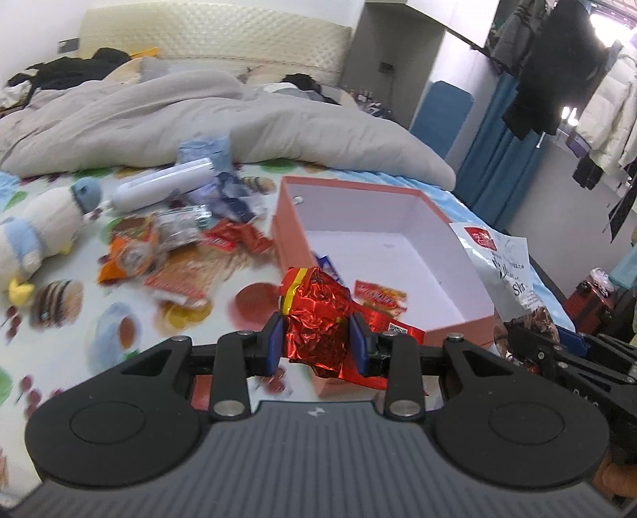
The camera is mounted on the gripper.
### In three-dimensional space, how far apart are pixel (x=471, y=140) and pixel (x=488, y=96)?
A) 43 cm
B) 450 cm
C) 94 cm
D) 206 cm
A

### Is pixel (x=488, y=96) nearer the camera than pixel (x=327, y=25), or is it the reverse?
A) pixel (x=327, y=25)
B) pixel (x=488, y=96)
A

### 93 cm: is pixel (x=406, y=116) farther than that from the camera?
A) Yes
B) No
A

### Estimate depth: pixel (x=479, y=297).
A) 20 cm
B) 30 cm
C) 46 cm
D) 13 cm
C

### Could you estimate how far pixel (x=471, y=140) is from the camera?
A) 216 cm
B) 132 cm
A

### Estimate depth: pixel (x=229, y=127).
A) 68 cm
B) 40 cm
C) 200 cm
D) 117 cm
A

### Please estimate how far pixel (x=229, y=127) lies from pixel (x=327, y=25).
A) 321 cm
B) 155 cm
B

